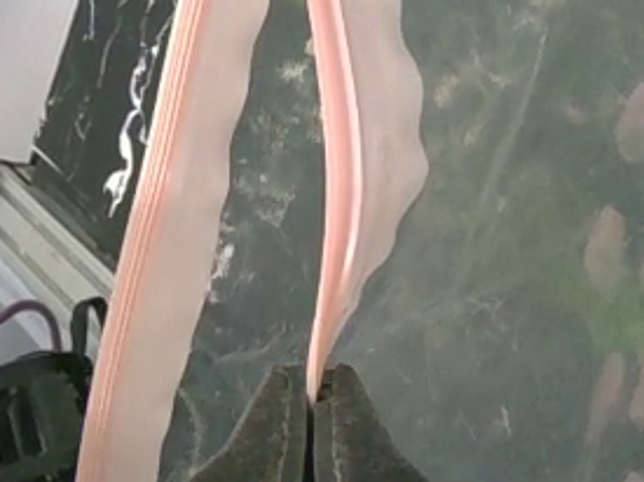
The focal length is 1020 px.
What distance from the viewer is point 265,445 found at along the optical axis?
10.7cm

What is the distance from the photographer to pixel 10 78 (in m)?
0.804

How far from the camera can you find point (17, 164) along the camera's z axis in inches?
32.12

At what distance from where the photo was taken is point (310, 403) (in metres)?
0.124

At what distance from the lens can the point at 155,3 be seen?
2.288ft
